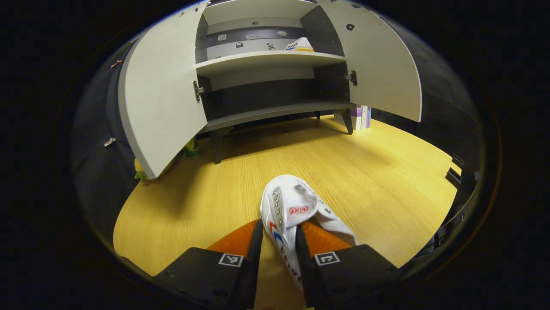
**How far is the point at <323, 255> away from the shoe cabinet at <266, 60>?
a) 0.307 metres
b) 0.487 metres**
b

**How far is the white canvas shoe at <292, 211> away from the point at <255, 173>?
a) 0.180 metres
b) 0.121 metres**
a

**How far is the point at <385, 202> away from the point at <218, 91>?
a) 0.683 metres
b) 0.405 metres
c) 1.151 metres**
a

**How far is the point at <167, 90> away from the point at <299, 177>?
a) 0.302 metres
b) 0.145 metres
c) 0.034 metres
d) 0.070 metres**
a

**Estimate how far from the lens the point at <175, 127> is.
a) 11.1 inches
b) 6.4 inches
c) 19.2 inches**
b

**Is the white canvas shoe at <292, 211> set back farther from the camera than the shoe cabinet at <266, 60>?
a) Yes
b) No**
b

